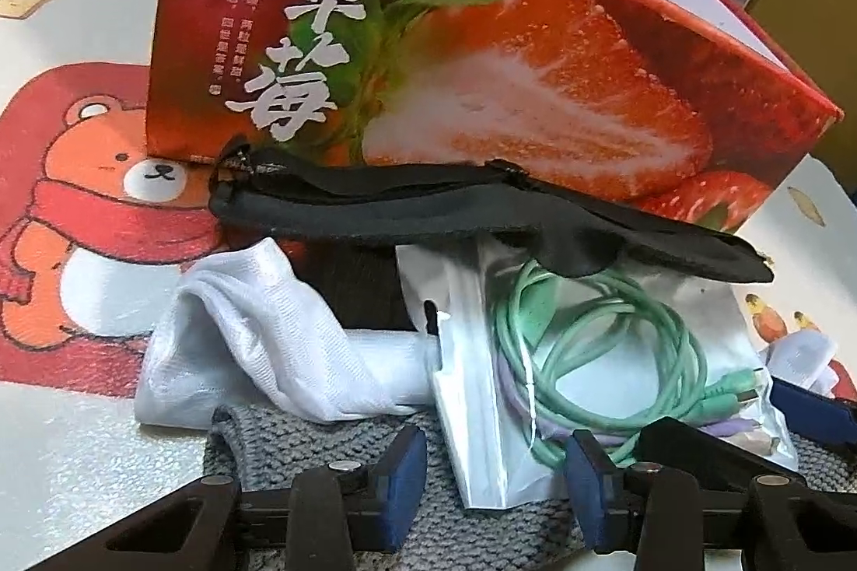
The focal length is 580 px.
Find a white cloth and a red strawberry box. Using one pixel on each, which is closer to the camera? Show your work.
White cloth: at (242, 331), depth ≈ 13.9 cm
Red strawberry box: at (428, 29), depth ≈ 18.8 cm
Depths: 13.9 < 18.8
Closer to the camera: white cloth
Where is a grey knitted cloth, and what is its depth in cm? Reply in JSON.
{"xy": [458, 552], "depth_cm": 14.4}
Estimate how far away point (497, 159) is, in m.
0.23
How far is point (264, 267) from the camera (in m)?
0.14
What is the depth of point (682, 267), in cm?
22.4
